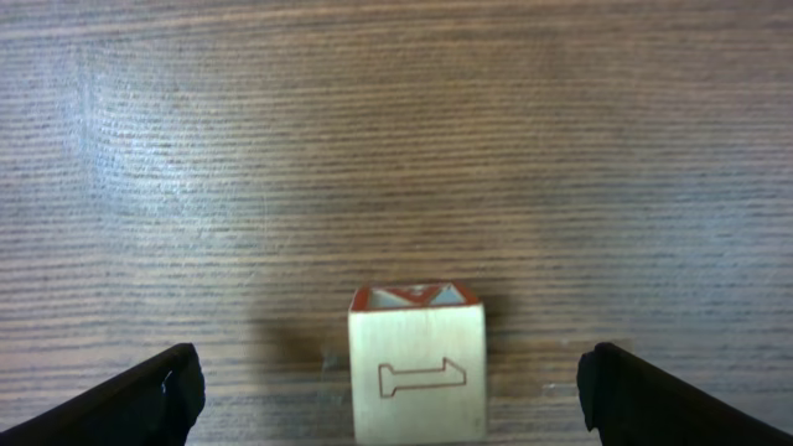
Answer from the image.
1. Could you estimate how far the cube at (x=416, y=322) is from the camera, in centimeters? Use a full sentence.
The camera is separated from the cube by 8.8 centimeters.
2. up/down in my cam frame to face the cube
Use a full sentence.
For the jaws to point directly at the cube, the camera frame direction is up.
